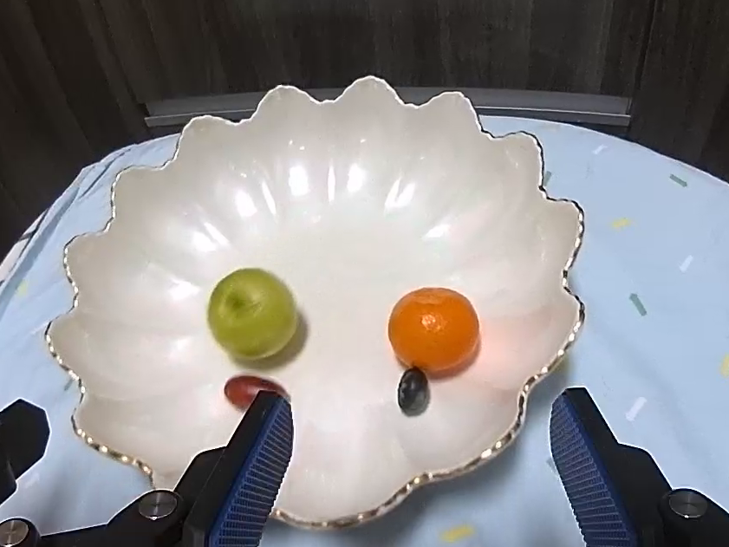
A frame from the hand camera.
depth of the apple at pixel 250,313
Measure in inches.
10.4 in
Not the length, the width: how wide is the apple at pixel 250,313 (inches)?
1.9 in
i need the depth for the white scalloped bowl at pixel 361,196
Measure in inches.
13.9 in
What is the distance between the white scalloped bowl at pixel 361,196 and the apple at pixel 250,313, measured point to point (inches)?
4.8 in
